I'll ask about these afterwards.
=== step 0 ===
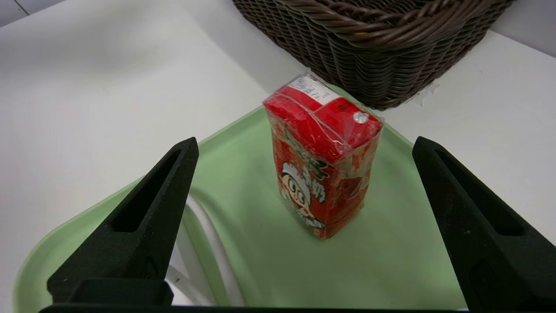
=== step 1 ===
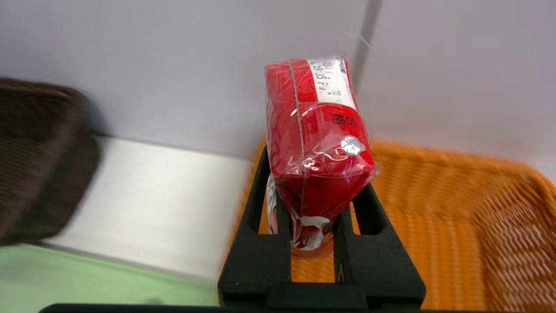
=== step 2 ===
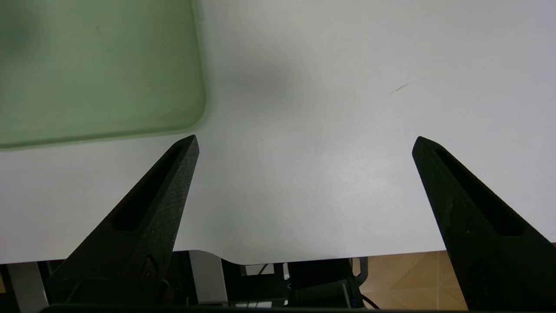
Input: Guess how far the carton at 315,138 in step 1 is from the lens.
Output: Seen from the camera, the carton at 315,138 in step 1 lies at a depth of 0.071 metres.
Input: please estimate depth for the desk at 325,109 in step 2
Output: The depth of the desk at 325,109 in step 2 is 0.299 metres.
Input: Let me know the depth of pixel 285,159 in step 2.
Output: The range from the camera to pixel 285,159 in step 2 is 0.313 metres.
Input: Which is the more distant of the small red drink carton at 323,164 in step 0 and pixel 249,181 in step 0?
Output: Given the small red drink carton at 323,164 in step 0 and pixel 249,181 in step 0, the farther one from the lens is pixel 249,181 in step 0.
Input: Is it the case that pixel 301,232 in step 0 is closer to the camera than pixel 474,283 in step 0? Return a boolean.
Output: False
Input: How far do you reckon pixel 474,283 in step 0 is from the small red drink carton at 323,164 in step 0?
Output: In the real scene, pixel 474,283 in step 0 and the small red drink carton at 323,164 in step 0 are separated by 0.061 metres, point to point.
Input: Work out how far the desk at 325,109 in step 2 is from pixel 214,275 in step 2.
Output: The straight-line distance between the desk at 325,109 in step 2 and pixel 214,275 in step 2 is 0.325 metres.
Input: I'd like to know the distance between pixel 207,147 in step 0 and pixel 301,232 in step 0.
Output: Going straight from pixel 207,147 in step 0 to pixel 301,232 in step 0 covers 0.105 metres.
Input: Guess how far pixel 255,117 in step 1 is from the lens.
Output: From the lens, pixel 255,117 in step 1 is about 0.315 metres away.
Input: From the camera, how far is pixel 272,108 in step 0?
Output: The range from the camera to pixel 272,108 in step 0 is 0.126 metres.
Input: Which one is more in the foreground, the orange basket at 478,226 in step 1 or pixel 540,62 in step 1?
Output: Of the orange basket at 478,226 in step 1 and pixel 540,62 in step 1, the one in front from the camera's view is pixel 540,62 in step 1.
